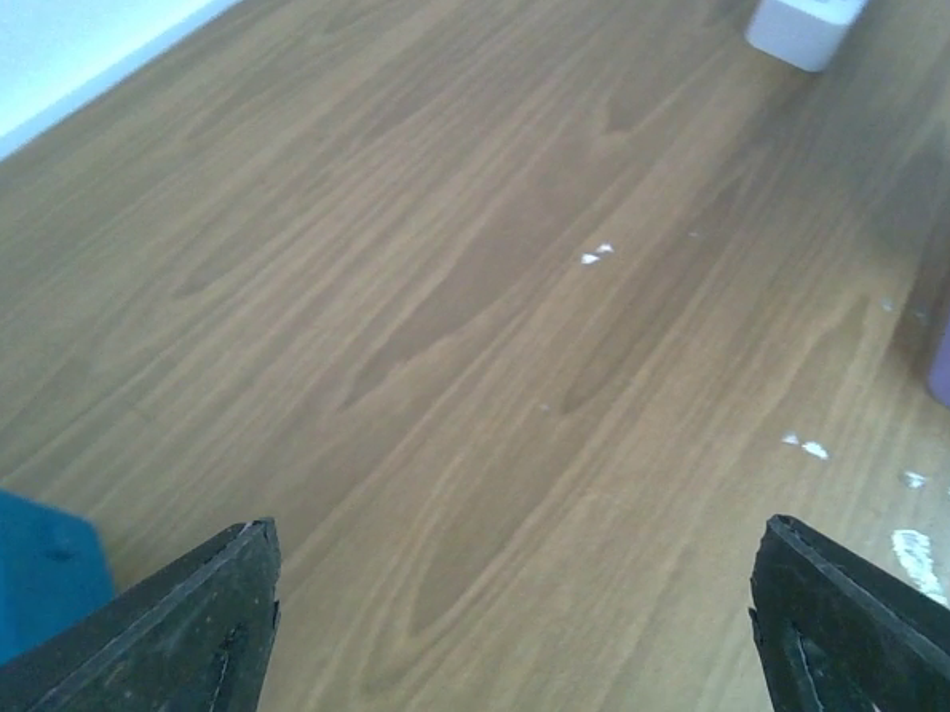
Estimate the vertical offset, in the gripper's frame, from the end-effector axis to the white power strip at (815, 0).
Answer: up 9.1 centimetres
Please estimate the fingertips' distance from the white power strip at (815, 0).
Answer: about 36.4 centimetres
